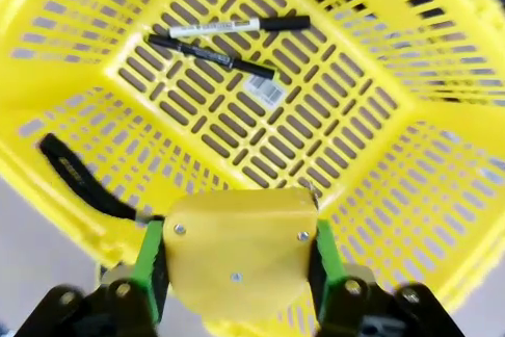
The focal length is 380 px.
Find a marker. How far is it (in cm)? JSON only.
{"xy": [155, 40], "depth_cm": 34.9}
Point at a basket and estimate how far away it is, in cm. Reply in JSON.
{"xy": [408, 107], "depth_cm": 37.6}
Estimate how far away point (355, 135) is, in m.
0.385
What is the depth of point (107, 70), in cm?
35.7
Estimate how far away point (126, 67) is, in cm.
36.2
